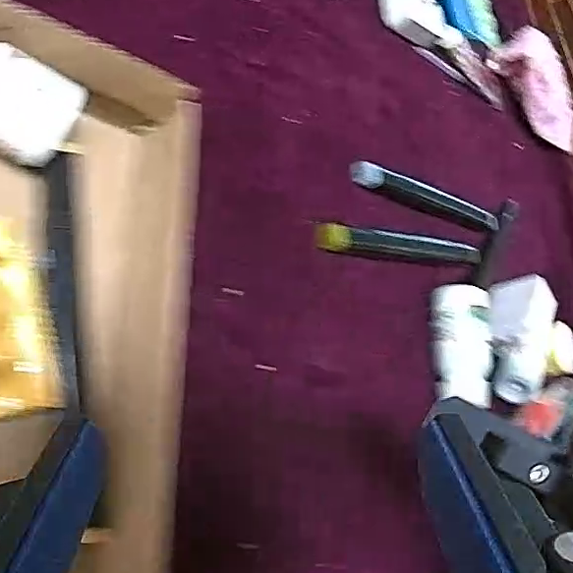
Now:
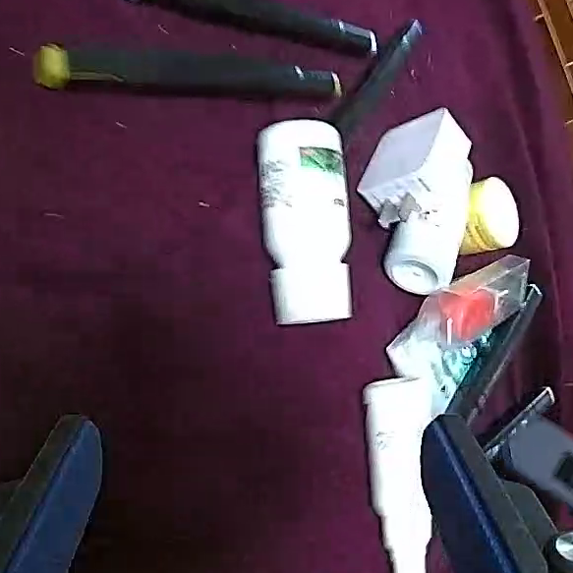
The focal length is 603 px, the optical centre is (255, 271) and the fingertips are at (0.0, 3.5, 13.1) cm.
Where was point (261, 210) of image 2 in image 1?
[431, 341]
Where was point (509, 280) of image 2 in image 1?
[568, 396]
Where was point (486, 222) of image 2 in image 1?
[555, 354]
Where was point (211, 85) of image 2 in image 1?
[413, 255]
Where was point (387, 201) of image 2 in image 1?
[500, 338]
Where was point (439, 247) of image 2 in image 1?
[531, 371]
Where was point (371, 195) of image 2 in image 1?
[492, 333]
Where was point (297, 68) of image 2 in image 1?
[457, 244]
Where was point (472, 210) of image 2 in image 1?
[549, 346]
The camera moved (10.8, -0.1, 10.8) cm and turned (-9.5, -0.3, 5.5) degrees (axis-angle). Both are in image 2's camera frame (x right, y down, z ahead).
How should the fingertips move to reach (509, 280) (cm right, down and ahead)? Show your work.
Match in image 1: (568, 396)
Lens distortion: too large to triangulate
Depth by eye ≈ 30.7 cm
Right of the camera ≈ 13.8 cm
Down from the camera ≈ 0.5 cm
Offset = (right, down, depth) − fingertips = (13.8, 0.5, 30.7) − (0.0, 3.5, 13.1) = (13.8, -3.0, 17.6) cm
If I closed now, would that point be between the fingertips? no
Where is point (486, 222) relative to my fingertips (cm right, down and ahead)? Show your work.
Match in image 1: (555, 354)
Lens distortion: too large to triangulate
Depth by eye ≈ 30.6 cm
Right of the camera ≈ 12.4 cm
Down from the camera ≈ -2.6 cm
Offset = (right, down, depth) − fingertips = (12.4, -2.6, 30.6) − (0.0, 3.5, 13.1) = (12.4, -6.1, 17.5) cm
If I closed now, would that point be between the fingertips? no
